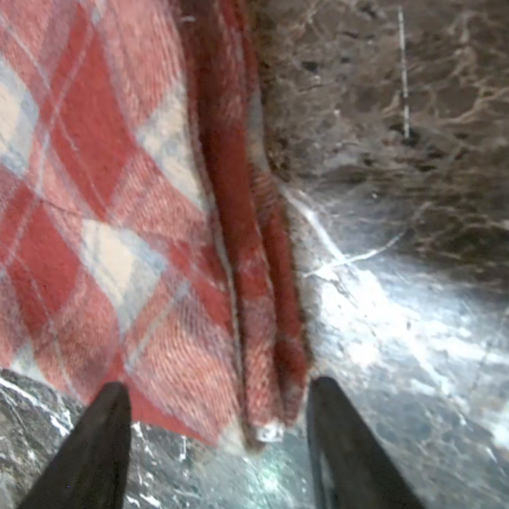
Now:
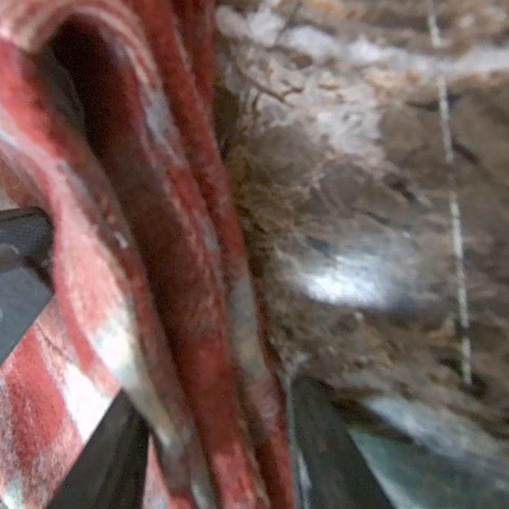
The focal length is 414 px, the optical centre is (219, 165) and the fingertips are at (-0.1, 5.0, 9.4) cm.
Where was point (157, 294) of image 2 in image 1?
[199, 95]
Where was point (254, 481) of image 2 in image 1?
[259, 245]
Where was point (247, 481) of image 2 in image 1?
[257, 243]
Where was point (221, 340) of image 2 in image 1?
[243, 131]
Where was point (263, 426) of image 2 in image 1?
[266, 211]
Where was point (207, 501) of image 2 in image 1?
[226, 258]
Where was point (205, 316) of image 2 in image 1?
[233, 110]
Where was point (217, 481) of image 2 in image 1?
[232, 244]
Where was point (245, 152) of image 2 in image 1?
[257, 6]
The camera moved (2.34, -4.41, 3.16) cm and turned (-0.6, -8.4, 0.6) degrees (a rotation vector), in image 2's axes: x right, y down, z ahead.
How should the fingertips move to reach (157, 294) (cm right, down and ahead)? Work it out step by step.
Match in image 1: (199, 95)
Lens distortion: small
With the camera's turn undone = (199, 95) rotated by (0.6, 8.4, -0.6) degrees = (259, 90)
Shift in y = 90 − 294 = -204 px
Pixels from centre = 90 − 165 = -75 px
Depth = (focal length × move down − pixels from centre × move ahead) / shift = (414 × (-4.41) − (-75) × 3.16) / (-204) = (-1825.74 − (-237)) / (-204) = -1588.74 / (-204) = 7.8 cm
Right of the camera = (x − centre x) × depth / focal length = (157 − 219) × 7.8 / 414 = -1.2 cm
Down from the camera = (y − centre y) × depth / focal length = (294 − 165) × 7.8 / 414 = 2.4 cm
From the fingertips = (right, down, depth) − fingertips = (-1.2, 2.4, 7.8) − (-0.1, 5.0, 9.4) = (-1.1, -2.6, -1.6) cm
Between the fingers? no
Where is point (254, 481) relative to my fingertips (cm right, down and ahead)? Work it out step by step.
Match in image 1: (259, 245)
Lens distortion: small
With the camera's turn undone = (259, 245) rotated by (0.6, 8.4, -0.6) degrees = (322, 242)
Shift in y = 242 − 481 = -239 px
Pixels from centre = 242 − 165 = 77 px
Depth = (focal length × move down − pixels from centre × move ahead) / shift = (414 × (-4.41) − 77 × 3.16) / (-239) = (-1825.74 − 243.32) / (-239) = -2069.06 / (-239) = 8.7 cm
Right of the camera ≈ 0.7 cm
Down from the camera ≈ 6.2 cm
From the fingertips = (right, down, depth) − fingertips = (0.7, 6.2, 8.7) − (-0.1, 5.0, 9.4) = (0.8, 1.2, -0.7) cm
Between the fingers? yes
